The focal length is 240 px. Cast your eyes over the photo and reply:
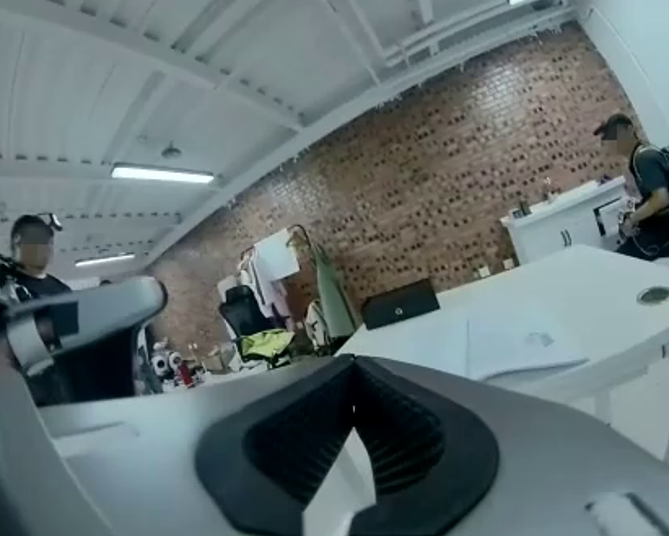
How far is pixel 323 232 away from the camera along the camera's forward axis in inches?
112.60

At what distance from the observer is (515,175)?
1807mm

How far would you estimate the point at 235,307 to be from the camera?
2.670 meters

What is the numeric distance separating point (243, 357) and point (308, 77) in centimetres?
289.8

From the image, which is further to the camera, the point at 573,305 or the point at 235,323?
the point at 235,323

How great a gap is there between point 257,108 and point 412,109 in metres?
1.580

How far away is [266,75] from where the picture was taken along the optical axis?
1891 millimetres

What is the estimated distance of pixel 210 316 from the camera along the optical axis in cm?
428.5

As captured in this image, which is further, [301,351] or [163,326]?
[163,326]

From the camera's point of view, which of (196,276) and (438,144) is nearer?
(438,144)

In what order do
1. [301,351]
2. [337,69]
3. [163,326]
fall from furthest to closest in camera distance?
[163,326] > [301,351] > [337,69]

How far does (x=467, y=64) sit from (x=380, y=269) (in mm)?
2370

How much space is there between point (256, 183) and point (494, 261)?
306.2 cm

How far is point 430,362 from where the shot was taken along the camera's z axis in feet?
1.397

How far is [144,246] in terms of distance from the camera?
4.832 m

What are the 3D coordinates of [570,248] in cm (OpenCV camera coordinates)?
(76.5, -4.2, 59.6)

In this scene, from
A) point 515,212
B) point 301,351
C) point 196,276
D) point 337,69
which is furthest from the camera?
point 196,276

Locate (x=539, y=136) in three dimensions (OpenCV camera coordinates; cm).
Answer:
(188.5, -117.7, 161.3)

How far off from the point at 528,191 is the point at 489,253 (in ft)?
2.274

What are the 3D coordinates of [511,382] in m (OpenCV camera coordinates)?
(0.234, 0.162, 0.274)

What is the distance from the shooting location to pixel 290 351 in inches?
126.30

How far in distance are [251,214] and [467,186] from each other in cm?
277.3

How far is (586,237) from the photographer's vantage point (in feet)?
4.266
